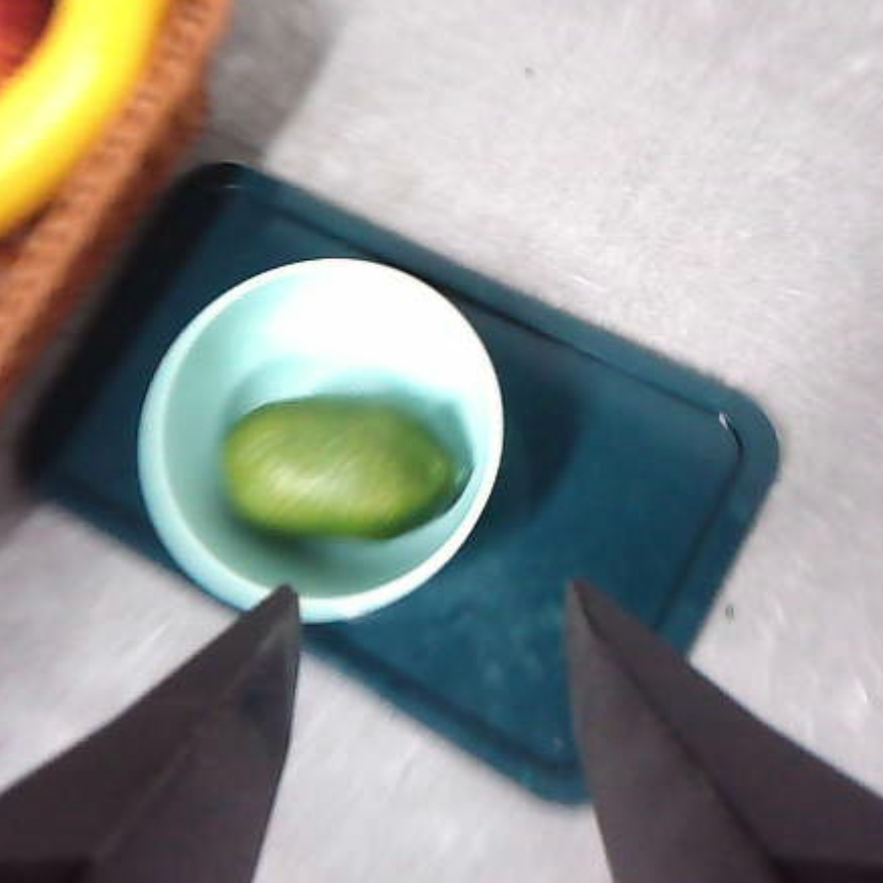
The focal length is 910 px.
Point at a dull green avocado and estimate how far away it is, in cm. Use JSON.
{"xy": [316, 467], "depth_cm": 30.2}
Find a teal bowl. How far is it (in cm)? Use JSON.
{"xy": [306, 328], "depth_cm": 33.9}
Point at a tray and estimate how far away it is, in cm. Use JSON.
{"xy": [639, 463], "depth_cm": 33.8}
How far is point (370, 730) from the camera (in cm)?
33.3
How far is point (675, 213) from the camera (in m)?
0.36
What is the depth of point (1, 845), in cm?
6.8
